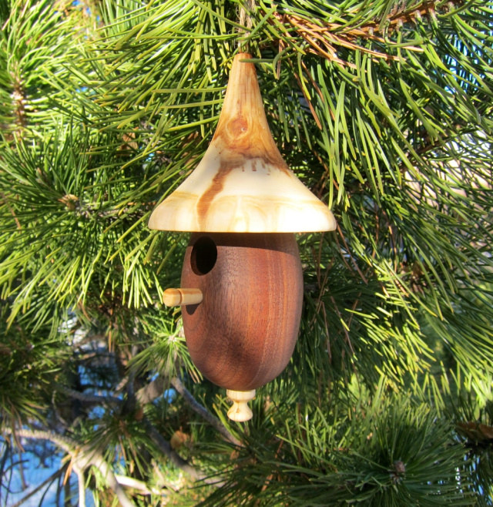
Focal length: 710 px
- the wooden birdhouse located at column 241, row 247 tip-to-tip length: 16.7 centimeters
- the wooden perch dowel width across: 0.7 centimeters
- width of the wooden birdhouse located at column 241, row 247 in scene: 8.3 centimeters
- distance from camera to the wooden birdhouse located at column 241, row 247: 32.3 centimeters
